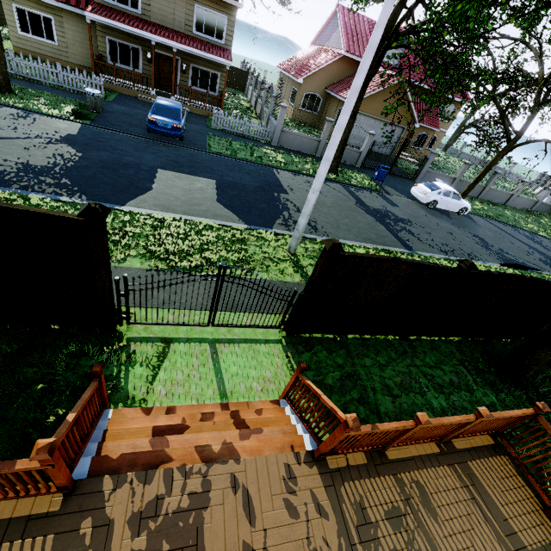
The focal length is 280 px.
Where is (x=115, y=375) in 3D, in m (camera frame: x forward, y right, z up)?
(4.57, -2.65, -1.67)

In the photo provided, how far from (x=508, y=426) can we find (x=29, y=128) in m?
17.0

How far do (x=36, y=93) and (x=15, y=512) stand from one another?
1787 centimetres

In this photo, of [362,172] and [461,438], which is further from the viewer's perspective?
[362,172]

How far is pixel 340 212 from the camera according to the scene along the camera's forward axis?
13438mm

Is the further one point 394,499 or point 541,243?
point 541,243

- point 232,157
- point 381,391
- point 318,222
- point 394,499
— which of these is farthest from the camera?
point 232,157

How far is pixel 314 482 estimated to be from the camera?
11.6ft

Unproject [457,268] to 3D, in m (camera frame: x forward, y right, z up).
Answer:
(6.04, 3.99, 0.16)

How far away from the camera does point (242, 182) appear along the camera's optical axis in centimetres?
1279

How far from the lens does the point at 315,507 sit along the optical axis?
11.0 ft

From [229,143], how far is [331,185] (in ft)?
21.6

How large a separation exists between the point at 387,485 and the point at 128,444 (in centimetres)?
347

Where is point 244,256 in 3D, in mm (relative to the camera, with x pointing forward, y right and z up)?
(8172, -932, 549)

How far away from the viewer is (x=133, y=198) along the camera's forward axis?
917 centimetres

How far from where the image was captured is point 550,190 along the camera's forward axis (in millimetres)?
26312

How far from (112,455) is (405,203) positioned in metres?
19.0

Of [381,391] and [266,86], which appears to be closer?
[381,391]

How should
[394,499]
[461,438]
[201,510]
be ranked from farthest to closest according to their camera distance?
[461,438], [394,499], [201,510]

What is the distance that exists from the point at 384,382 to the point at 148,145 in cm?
1365

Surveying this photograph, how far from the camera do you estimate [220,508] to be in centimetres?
309

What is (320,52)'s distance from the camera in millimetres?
27938

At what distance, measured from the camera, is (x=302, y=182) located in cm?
1509
